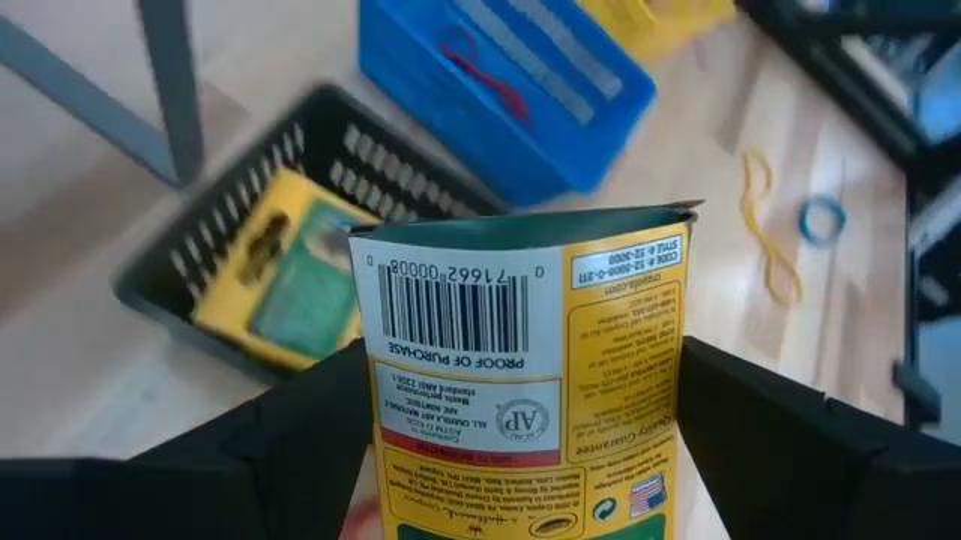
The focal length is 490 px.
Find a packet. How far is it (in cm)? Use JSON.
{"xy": [526, 381], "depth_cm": 8.5}
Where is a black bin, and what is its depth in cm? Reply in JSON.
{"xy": [287, 255], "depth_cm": 18.7}
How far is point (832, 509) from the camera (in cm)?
6.2
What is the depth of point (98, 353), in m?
0.178
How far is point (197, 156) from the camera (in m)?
0.200
